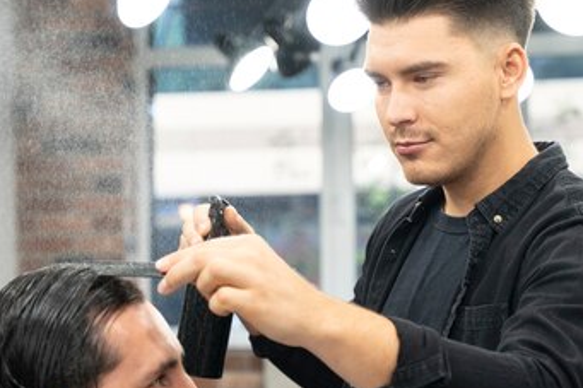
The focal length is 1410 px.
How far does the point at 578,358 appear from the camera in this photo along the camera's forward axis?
4.25ft

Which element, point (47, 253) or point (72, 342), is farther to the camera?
point (47, 253)

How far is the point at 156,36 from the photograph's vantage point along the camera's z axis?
2.71m

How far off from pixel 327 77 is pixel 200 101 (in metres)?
0.87

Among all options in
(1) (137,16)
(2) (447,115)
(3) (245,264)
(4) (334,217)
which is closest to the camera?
(3) (245,264)

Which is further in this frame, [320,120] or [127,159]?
[320,120]

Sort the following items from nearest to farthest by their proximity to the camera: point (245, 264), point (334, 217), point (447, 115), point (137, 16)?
1. point (245, 264)
2. point (447, 115)
3. point (137, 16)
4. point (334, 217)

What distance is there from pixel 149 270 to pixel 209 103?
214 cm

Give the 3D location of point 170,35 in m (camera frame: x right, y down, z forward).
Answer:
(-0.24, -0.31, 2.79)

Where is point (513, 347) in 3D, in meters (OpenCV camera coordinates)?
(0.20, 0.14, 1.30)

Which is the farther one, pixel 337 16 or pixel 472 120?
pixel 337 16

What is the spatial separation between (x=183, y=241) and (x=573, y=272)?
1.33 ft

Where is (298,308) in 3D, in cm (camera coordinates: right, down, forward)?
(1, 10, 119)

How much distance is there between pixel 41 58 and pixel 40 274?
1.10 meters

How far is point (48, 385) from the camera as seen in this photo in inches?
59.7

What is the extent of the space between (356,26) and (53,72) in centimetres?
61

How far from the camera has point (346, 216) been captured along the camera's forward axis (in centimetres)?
417

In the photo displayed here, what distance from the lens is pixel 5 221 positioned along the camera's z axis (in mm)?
2574

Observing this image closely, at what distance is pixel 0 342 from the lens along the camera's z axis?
152 cm

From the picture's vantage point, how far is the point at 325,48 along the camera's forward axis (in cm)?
407

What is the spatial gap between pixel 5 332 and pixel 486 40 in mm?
609

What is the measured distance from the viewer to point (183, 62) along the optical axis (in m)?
2.83

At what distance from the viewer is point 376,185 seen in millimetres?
4302
